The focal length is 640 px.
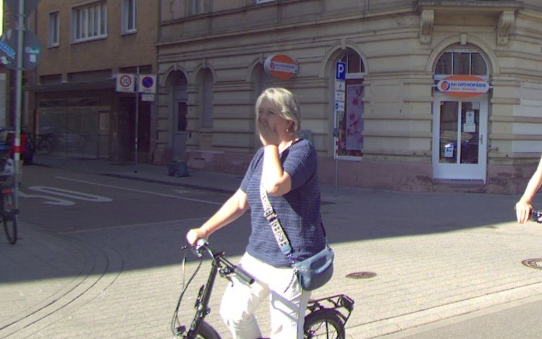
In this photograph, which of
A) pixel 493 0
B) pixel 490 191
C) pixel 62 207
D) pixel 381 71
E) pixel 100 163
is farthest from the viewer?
pixel 100 163

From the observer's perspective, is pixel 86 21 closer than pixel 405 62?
No

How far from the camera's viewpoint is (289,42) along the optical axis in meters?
19.2

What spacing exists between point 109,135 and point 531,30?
17.8 m

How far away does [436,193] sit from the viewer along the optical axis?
1506 cm

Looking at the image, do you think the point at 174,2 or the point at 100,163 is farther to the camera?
the point at 100,163

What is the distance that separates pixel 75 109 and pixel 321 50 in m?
15.2

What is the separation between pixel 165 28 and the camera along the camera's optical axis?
79.6ft

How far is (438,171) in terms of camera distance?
16.2 meters

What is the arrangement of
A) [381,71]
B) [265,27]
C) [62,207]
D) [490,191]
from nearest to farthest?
[62,207], [490,191], [381,71], [265,27]

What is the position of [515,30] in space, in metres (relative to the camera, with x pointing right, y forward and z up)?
(6.14, 15.29, 3.34)

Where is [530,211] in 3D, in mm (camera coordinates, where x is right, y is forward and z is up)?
(1667, 3960, -266)

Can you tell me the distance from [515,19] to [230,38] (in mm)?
9582

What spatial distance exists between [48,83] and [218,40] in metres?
9.81

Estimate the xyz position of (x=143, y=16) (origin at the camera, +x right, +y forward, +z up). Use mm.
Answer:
(-4826, 25233, 5693)

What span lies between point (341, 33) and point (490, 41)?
4155 mm

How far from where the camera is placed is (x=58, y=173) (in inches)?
872

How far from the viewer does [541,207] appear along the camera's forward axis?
390 cm

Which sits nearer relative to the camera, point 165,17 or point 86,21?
point 165,17

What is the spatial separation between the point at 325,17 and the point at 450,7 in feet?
13.2

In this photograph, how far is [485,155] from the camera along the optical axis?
16.0 meters

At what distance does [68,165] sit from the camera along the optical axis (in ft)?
83.8

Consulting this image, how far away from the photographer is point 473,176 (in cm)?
1599
